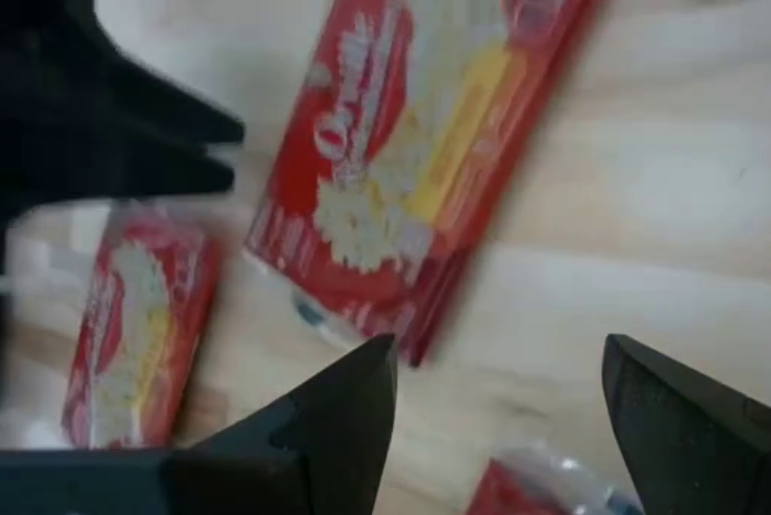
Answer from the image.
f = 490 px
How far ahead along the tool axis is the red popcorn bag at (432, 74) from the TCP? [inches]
The red popcorn bag at (432, 74) is 2.6 in ahead.

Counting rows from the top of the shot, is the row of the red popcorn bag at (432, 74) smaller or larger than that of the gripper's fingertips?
The row number is smaller for the red popcorn bag at (432, 74).

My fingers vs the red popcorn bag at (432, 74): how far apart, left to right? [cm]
1.7 cm to the left, approximately.

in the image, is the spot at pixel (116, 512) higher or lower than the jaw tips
The spot at pixel (116, 512) is lower in the image.

